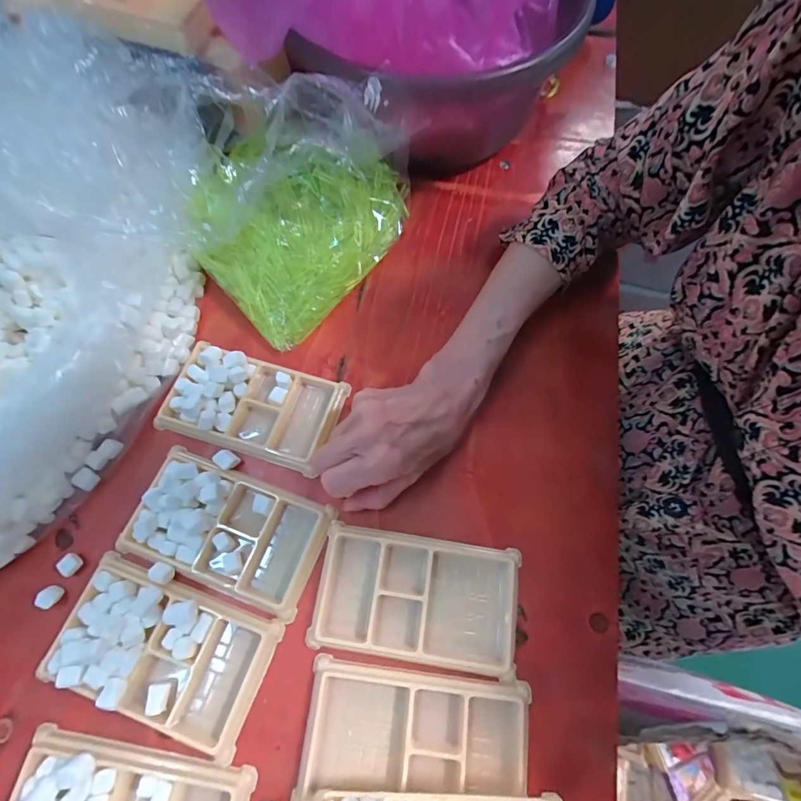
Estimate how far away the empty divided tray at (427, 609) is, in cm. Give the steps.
Edge pixels: (318, 585), (517, 616)
Actual span ≈ 13.7 cm
Span in pixels = √((517 - 318)² + (616 - 585)²) = 201 px
Focal length ≈ 410 px
Distance from the camera = focal length × actual span / span in pixels = 410 × 13.7 / 201 = 27.9 cm
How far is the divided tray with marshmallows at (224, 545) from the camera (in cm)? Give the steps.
Edge pixels: (144, 494), (313, 567)
Actual span ≈ 13.0 cm
Span in pixels = √((313 - 144)² + (567 - 494)²) = 184 px
Distance from the camera = focal length × actual span / span in pixels = 410 × 13.0 / 184 = 29.0 cm
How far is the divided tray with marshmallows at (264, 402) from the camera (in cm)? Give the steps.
Edge pixels: (176, 380), (332, 431)
Actual span ≈ 13.0 cm
Span in pixels = √((332 - 176)² + (431 - 380)²) = 164 px
Distance from the camera = focal length × actual span / span in pixels = 410 × 13.0 / 164 = 32.5 cm
